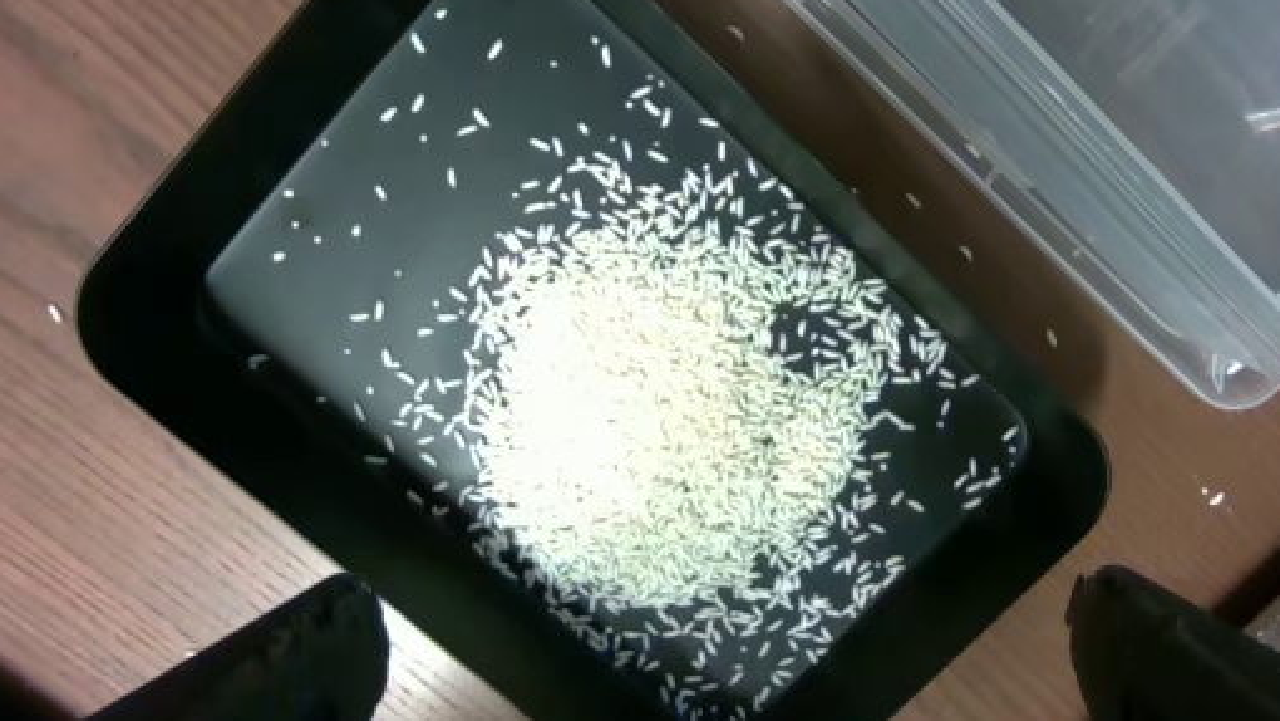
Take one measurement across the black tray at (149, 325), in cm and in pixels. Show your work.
Physical span ≈ 27.8 cm
Edge pixels: (249, 76), (958, 652)
Apparent span = √((958 - 249)² + (652 - 76)²) = 913 px
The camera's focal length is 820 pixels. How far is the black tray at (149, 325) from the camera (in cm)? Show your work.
Depth = focal length · physical span / apparent span = 820 · 27.8 / 913 = 25.0 cm
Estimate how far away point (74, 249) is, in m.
0.270
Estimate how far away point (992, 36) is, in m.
0.164
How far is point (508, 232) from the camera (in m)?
0.267
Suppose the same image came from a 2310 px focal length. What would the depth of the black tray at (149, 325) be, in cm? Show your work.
Depth = focal length · physical span / apparent span = 2310 · 27.8 / 913 = 70.3 cm
